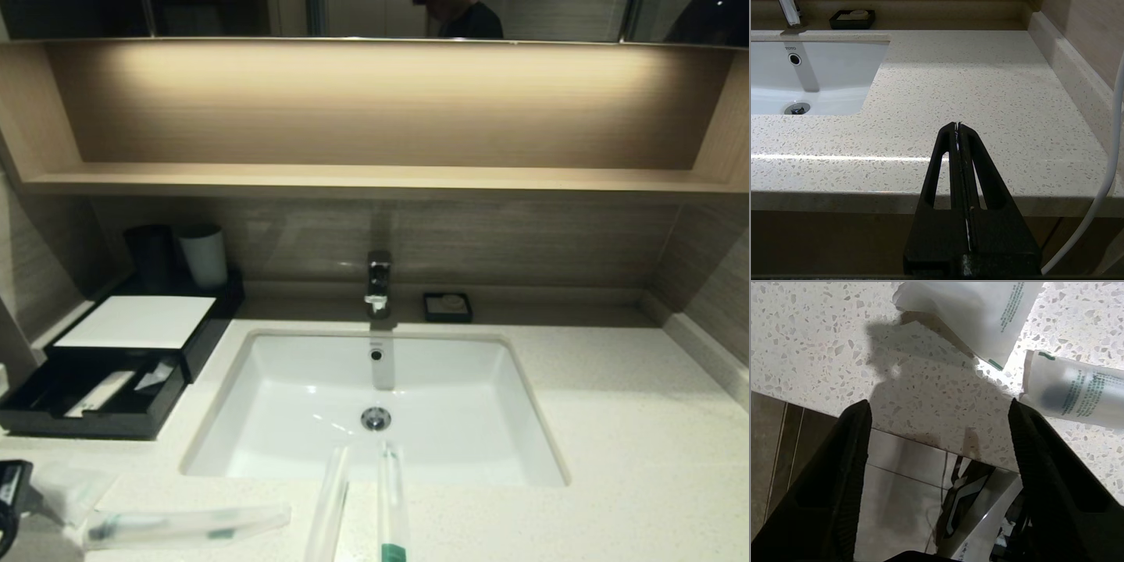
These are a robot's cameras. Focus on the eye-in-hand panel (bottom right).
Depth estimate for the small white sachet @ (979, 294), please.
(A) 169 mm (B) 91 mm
(A) 169 mm
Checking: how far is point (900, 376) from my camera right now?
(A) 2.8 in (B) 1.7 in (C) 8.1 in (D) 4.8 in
(C) 8.1 in
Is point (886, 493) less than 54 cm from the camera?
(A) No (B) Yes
(A) No
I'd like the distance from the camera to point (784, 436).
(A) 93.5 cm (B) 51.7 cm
(B) 51.7 cm
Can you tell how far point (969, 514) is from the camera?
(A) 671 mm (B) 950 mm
(B) 950 mm
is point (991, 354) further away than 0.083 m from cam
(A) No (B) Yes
(B) Yes
